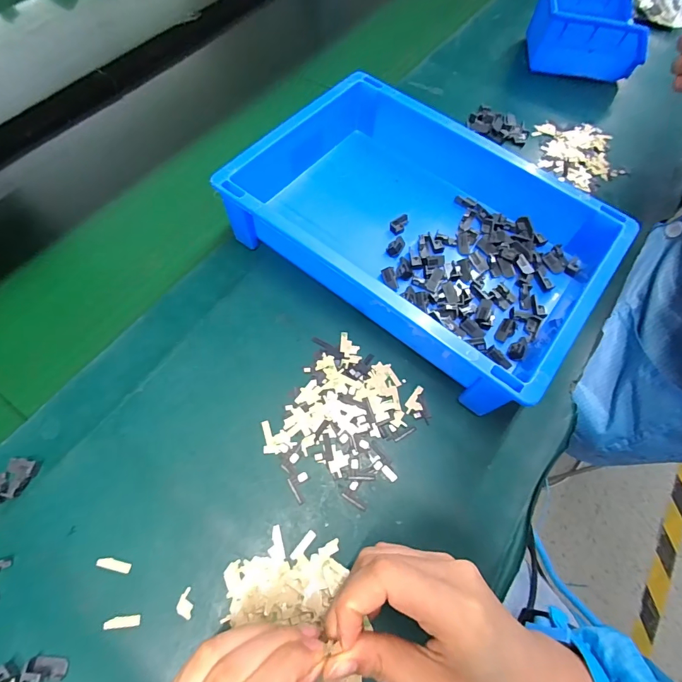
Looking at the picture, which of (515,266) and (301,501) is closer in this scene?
(301,501)

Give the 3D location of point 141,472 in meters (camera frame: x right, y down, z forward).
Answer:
(-0.148, 0.097, 0.291)

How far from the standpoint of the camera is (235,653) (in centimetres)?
17.9

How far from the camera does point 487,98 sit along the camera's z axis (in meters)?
0.493

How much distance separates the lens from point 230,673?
170 mm

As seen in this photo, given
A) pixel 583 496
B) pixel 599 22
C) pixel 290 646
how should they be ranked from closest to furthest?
pixel 290 646 → pixel 599 22 → pixel 583 496

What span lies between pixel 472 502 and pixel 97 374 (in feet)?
1.031

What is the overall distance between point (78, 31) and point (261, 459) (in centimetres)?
74.5

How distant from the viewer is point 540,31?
20.10 inches

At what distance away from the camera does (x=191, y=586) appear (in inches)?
10.41

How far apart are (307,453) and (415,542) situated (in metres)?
0.101

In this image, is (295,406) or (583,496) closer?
(295,406)

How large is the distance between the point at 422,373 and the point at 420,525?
0.120m

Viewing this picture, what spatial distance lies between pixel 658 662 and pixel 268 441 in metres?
1.063

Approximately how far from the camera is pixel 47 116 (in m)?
0.472

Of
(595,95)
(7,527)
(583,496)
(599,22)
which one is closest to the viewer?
(7,527)

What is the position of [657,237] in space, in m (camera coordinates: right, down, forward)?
(0.413, -0.135, 0.513)

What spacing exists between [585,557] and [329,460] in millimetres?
944

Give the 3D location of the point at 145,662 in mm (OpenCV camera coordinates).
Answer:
(-123, 202, 247)

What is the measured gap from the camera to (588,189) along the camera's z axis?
44.9 centimetres

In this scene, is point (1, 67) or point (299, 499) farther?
point (1, 67)

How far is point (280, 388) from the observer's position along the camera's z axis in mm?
326

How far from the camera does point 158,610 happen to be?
258 mm
